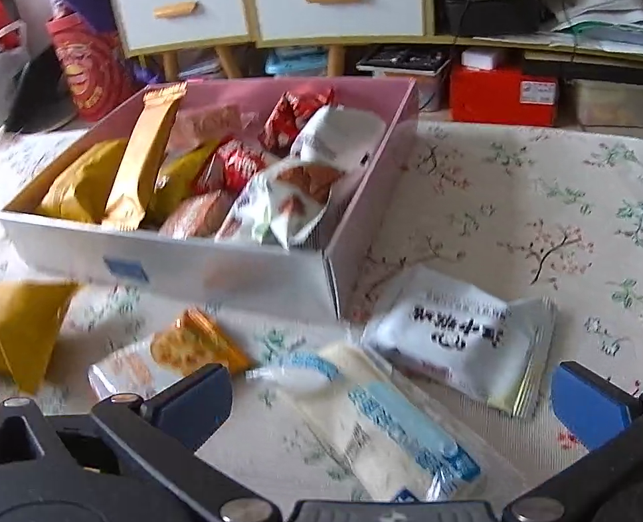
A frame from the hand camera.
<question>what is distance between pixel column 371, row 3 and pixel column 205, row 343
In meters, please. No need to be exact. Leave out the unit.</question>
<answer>0.88</answer>
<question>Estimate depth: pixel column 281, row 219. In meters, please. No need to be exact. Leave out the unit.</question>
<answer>0.22</answer>
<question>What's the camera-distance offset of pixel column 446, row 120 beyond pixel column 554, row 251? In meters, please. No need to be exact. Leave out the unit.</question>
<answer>0.77</answer>
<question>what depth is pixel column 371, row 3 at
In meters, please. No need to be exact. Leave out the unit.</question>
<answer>0.89</answer>
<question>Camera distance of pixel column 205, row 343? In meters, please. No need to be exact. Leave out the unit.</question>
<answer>0.23</answer>
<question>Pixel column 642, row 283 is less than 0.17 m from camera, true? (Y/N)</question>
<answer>N</answer>
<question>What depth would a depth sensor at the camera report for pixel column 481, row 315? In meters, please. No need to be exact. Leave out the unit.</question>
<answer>0.21</answer>
